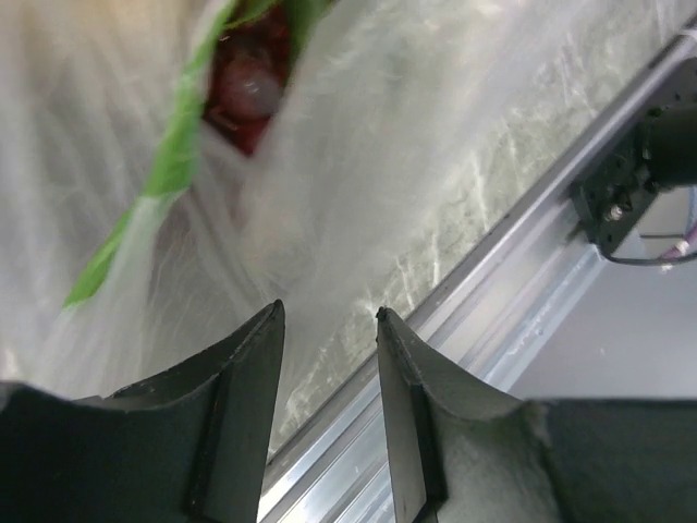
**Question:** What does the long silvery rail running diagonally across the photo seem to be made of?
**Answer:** It seems to be made of metal, probably aluminium.

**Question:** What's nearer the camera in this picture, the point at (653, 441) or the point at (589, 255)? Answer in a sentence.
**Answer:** Of the two, the point at (653, 441) and the point at (589, 255), the one nearest the camera is the point at (653, 441).

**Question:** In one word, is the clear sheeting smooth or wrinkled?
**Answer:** Wrinkled

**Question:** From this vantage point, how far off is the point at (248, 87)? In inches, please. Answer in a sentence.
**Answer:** From the lens, the point at (248, 87) is about 7.4 inches away.

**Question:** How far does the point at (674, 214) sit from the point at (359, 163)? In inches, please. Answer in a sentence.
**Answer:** The distance from the point at (359, 163) to the point at (674, 214) is 13.3 inches.

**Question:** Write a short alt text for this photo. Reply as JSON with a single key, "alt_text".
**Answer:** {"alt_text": "Two dark gripper fingers in front of clear plastic with a green strip and something red showing, beside a silvery metal rail"}

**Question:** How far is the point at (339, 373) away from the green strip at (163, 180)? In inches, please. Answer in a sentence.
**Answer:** A string stretched from the point at (339, 373) to the green strip at (163, 180) would measure 5.1 inches.

